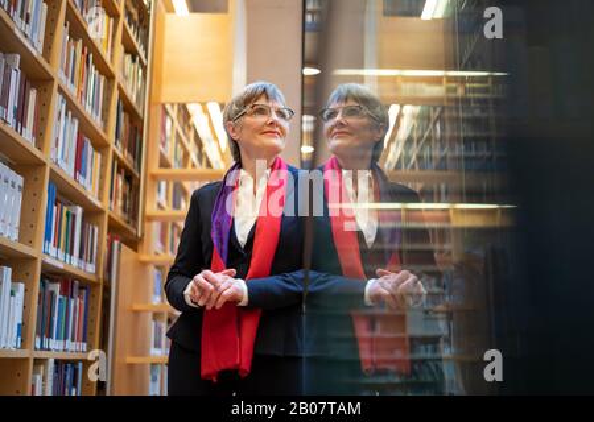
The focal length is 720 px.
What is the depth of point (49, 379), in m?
2.19
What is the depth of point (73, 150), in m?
2.43
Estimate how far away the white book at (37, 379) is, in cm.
211.9
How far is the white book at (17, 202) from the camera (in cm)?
199.4
